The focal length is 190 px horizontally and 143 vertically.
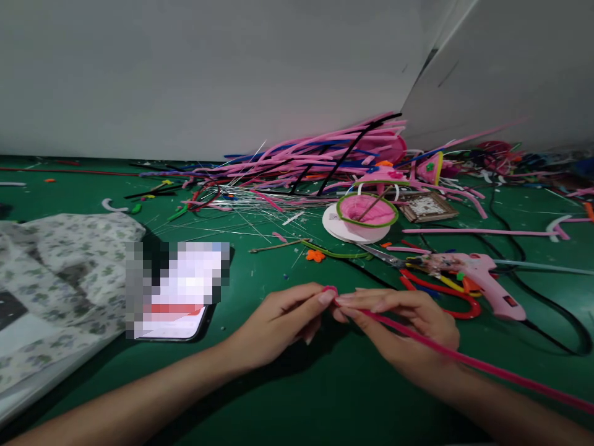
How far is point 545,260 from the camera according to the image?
1.037 ft

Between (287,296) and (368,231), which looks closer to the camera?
(287,296)

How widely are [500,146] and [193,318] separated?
86.9cm

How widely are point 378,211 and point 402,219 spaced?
0.259ft

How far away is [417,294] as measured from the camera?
14.9 centimetres

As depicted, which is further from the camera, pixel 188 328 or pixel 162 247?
pixel 162 247

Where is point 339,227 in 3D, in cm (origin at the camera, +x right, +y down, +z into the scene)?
(7.5, 1.0, 33.6)

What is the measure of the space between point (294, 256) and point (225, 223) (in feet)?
0.493

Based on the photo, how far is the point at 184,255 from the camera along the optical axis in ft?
1.044

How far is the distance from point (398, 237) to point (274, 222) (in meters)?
0.225

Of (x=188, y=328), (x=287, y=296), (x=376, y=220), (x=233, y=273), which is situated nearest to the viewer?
(x=287, y=296)

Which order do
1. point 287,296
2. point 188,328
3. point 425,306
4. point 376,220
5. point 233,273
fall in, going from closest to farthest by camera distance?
point 425,306 < point 287,296 < point 188,328 < point 233,273 < point 376,220

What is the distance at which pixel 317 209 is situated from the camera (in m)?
0.379

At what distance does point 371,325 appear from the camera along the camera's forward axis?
167 mm

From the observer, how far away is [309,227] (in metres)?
0.348

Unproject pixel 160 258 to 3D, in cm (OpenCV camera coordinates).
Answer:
(-20.2, 7.0, 28.9)

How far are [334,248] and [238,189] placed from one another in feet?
0.848

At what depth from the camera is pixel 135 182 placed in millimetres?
433

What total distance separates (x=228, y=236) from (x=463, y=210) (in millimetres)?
476

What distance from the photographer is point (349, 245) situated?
1.039 ft

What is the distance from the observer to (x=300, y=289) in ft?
0.629

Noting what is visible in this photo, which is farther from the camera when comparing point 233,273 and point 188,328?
point 233,273

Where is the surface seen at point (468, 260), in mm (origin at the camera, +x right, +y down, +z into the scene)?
(237, 69, 261)
